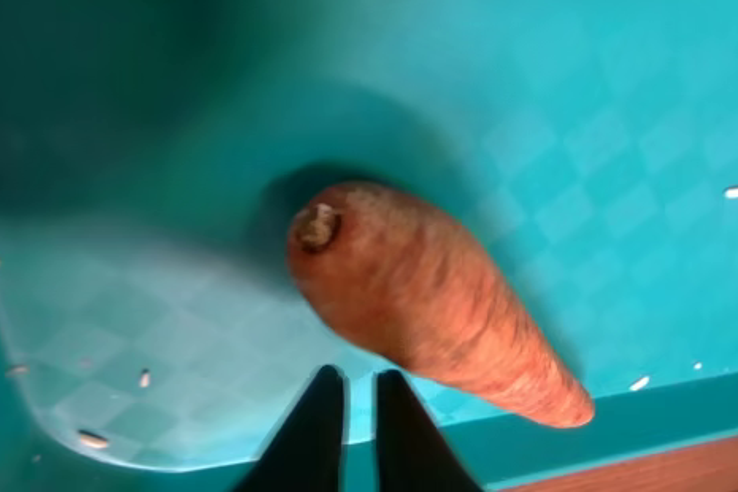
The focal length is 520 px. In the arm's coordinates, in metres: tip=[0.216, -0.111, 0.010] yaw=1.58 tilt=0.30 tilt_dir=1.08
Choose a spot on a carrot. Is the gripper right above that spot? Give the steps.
Carrot: at (400, 283)
Where the gripper would land: (331, 310)
Gap right in the image ≈ 0.006 m
Gap up in the image ≈ 0.028 m
Image right, in the arm's axes = (cos(yaw), sin(yaw)) = (cos(1.58), sin(1.58)) = (-0.009, 1.000)
Image up, in the arm's axes = (-sin(yaw), cos(yaw)) = (-1.000, -0.009)
Move = gap right × image right + gap up × image up = 0.006 × (-0.009, 1.000) + 0.028 × (-1.000, -0.009) = (-0.028, 0.006) m
Target = tip + move = (0.216, -0.111) + (-0.028, 0.006) = (0.188, -0.105) m
Length of the move = √((-0.028)² + 0.006²) = 0.029 m
Lined up (within 0.02 m)? 0.029 ≥ 0.02, so no
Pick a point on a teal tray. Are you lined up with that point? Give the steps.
Teal tray: at (129, 76)
Where the gripper would land: (331, 310)
Gap right in the image ≈ -0.028 m
Gap up in the image ≈ 0.056 m
Image right, in the arm's axes = (cos(yaw), sin(yaw)) = (cos(1.58), sin(1.58)) = (-0.009, 1.000)
Image up, in the arm's axes = (-sin(yaw), cos(yaw)) = (-1.000, -0.009)
Move = gap right × image right + gap up × image up = -0.028 × (-0.009, 1.000) + 0.056 × (-1.000, -0.009) = (-0.056, -0.029) m
Target = tip + move = (0.216, -0.111) + (-0.056, -0.029) = (0.160, -0.140) m
Length of the move = √((-0.056)² + (-0.029)²) = 0.063 m
Lined up (within 0.02 m)? 0.063 ≥ 0.02, so no
